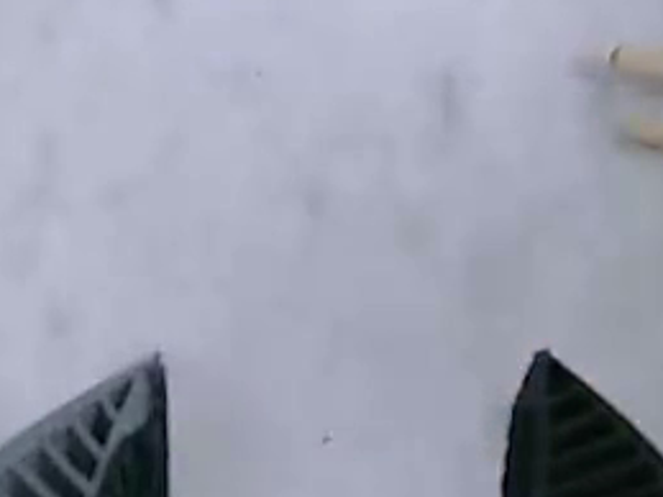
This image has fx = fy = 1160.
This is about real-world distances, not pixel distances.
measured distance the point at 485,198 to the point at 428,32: 3.2 centimeters
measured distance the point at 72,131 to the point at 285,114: 3.7 centimeters
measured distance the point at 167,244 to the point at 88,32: 4.4 centimeters
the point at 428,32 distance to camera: 20.1 centimeters
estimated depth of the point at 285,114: 19.7 centimeters
